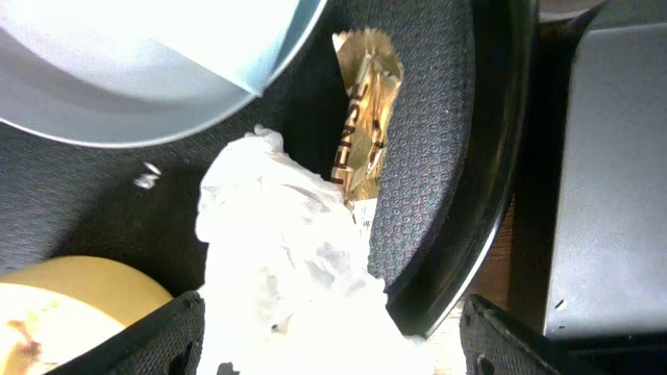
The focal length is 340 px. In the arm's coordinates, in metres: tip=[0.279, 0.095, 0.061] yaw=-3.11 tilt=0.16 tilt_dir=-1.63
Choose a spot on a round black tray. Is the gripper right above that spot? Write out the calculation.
Round black tray: pixel (491, 208)
Going straight down, the gripper lands at: (328, 216)
Gap right in the picture ≈ 0.072 m
Gap up in the picture ≈ 0.010 m
Picture right, in the arm's axes = (cos(yaw), sin(yaw)) = (cos(-3.11), sin(-3.11)) = (-1.000, -0.032)
Picture up, in the arm's axes = (-sin(yaw), cos(yaw)) = (0.032, -1.000)
Move = gap right × picture right + gap up × picture up = 0.072 × (-1.000, -0.032) + 0.010 × (0.032, -1.000) = (-0.072, -0.012) m
Target = tip + move = (0.279, 0.095) + (-0.072, -0.012) = (0.207, 0.083) m
Distance to move = √((-0.072)² + (-0.012)²) = 0.073 m
Lined up (within 0.02 m)? 0.073 ≥ 0.02, so no
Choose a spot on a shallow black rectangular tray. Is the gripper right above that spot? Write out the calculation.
Shallow black rectangular tray: pixel (615, 188)
Going straight down, the gripper lands at: (328, 216)
Gap right in the picture ≈ 0.140 m
Gap up in the picture ≈ 0.016 m
Picture right, in the arm's axes = (cos(yaw), sin(yaw)) = (cos(-3.11), sin(-3.11)) = (-1.000, -0.032)
Picture up, in the arm's axes = (-sin(yaw), cos(yaw)) = (0.032, -1.000)
Move = gap right × picture right + gap up × picture up = 0.140 × (-1.000, -0.032) + 0.016 × (0.032, -1.000) = (-0.139, -0.020) m
Target = tip + move = (0.279, 0.095) + (-0.139, -0.020) = (0.140, 0.075) m
Distance to move = √((-0.139)² + (-0.020)²) = 0.140 m
Lined up (within 0.02 m)? 0.140 ≥ 0.02, so no
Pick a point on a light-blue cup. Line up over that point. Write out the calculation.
Light-blue cup: pixel (136, 72)
Going straight down, the gripper lands at: (328, 216)
Gap right in the picture ≈ -0.085 m
Gap up in the picture ≈ 0.068 m
Picture right, in the arm's axes = (cos(yaw), sin(yaw)) = (cos(-3.11), sin(-3.11)) = (-1.000, -0.032)
Picture up, in the arm's axes = (-sin(yaw), cos(yaw)) = (0.032, -1.000)
Move = gap right × picture right + gap up × picture up = -0.085 × (-1.000, -0.032) + 0.068 × (0.032, -1.000) = (0.087, -0.065) m
Target = tip + move = (0.279, 0.095) + (0.087, -0.065) = (0.366, 0.030) m
Distance to move = √(0.087² + (-0.065)²) = 0.109 m
Lined up to begin with (within 0.02 m)? 0.109 ≥ 0.02, so no
